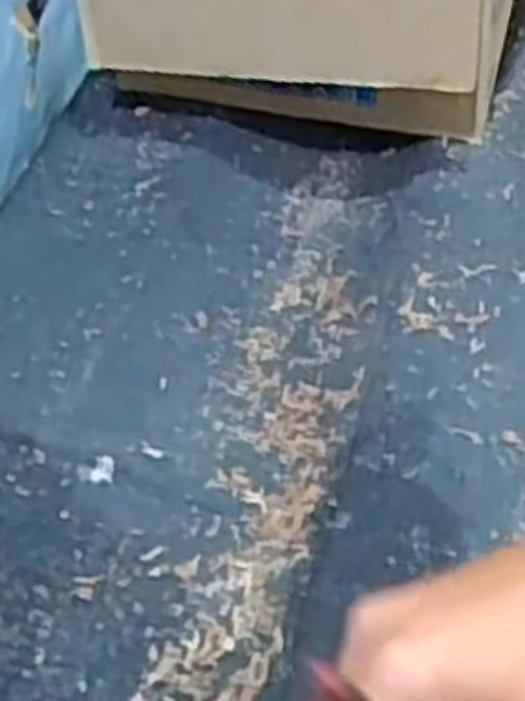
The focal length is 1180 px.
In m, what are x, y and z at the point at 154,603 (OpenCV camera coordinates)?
(-0.047, 0.113, 0.563)

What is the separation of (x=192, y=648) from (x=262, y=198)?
293mm

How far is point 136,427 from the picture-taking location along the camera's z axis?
2.010 feet

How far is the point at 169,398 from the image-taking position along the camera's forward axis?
63.1cm

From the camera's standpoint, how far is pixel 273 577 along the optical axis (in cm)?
56.0

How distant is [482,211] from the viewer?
0.676 metres

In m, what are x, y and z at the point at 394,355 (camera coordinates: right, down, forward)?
(0.069, 0.003, 0.620)

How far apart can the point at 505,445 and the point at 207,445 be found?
151mm

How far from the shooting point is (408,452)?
1.896 feet

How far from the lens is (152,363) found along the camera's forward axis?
64.0 centimetres

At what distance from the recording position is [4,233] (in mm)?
681

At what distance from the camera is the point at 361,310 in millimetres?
658

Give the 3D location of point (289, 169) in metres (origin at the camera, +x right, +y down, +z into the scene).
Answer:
(0.018, -0.116, 0.755)

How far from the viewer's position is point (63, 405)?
24.05 inches

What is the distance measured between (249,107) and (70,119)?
0.111 meters

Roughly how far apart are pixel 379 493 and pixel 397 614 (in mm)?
169
